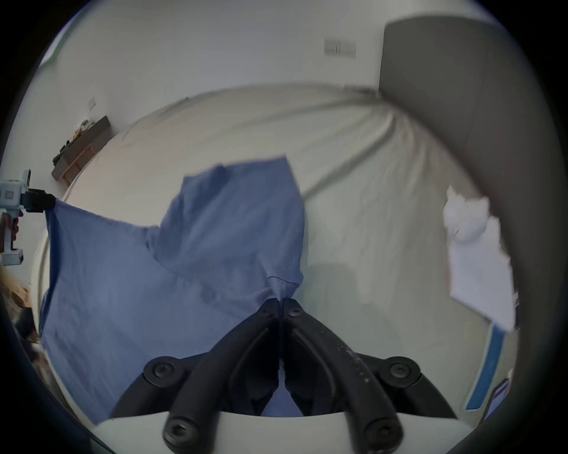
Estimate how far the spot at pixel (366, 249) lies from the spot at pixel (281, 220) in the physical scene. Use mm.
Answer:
About 104mm.
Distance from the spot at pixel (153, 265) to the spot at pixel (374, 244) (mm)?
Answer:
About 260mm.
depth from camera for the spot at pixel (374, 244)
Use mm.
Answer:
About 182mm.
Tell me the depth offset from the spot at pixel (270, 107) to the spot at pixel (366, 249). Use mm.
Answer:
About -279mm.
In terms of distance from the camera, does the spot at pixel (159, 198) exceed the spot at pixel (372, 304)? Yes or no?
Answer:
Yes.
